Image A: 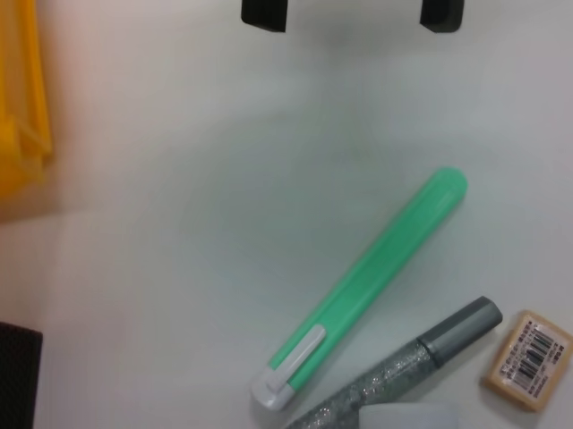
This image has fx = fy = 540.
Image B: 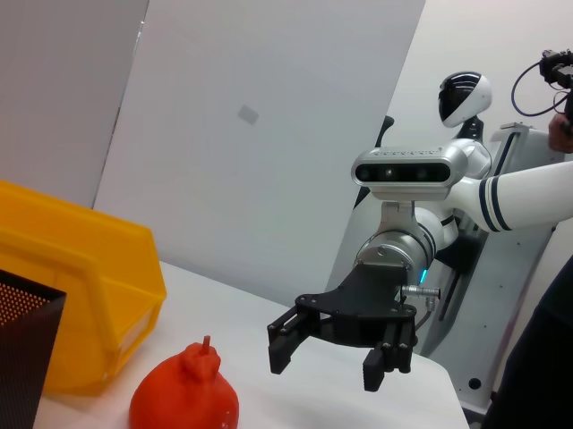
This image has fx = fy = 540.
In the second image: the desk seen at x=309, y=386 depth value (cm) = 59.6
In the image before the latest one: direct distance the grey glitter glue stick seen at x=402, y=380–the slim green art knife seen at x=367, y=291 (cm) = 3.7
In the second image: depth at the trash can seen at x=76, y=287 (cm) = 41.7
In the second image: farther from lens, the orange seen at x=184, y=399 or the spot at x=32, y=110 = spot at x=32, y=110
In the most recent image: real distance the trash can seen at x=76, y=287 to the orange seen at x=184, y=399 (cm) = 11.8
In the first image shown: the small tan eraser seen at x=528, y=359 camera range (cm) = 20.1
